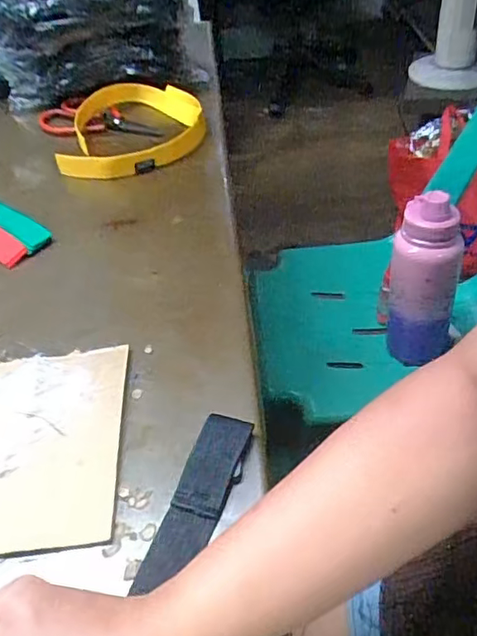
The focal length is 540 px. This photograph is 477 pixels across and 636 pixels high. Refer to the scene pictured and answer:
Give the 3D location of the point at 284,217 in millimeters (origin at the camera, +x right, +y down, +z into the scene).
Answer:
(152, -328, 1766)

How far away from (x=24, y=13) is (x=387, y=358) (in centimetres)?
66.5

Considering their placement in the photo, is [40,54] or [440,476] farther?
[40,54]

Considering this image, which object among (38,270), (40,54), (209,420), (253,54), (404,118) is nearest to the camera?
(209,420)

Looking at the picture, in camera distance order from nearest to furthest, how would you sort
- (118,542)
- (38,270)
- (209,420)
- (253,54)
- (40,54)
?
(118,542) < (209,420) < (38,270) < (40,54) < (253,54)

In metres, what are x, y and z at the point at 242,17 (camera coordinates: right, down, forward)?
(0.017, -1.177, 2.124)

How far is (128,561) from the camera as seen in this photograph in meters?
0.319

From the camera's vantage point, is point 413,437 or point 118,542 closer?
point 413,437

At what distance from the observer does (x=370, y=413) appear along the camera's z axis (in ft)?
1.001

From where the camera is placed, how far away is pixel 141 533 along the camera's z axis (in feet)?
1.084

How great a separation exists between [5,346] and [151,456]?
175 mm

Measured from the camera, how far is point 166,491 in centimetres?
34.8

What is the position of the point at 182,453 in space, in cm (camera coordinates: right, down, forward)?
(-3.7, 9.1, 36.4)

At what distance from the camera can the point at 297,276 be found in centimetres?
92.2

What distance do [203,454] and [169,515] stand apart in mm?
44

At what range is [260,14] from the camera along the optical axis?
7.274 feet

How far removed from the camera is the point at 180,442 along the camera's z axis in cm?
37.0

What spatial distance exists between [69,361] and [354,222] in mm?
1601

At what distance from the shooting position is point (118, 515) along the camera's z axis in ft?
1.114

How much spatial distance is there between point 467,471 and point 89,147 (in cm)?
58.9

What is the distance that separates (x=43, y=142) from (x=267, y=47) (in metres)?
1.797

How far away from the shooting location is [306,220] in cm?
180.6

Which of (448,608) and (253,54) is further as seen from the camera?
(253,54)
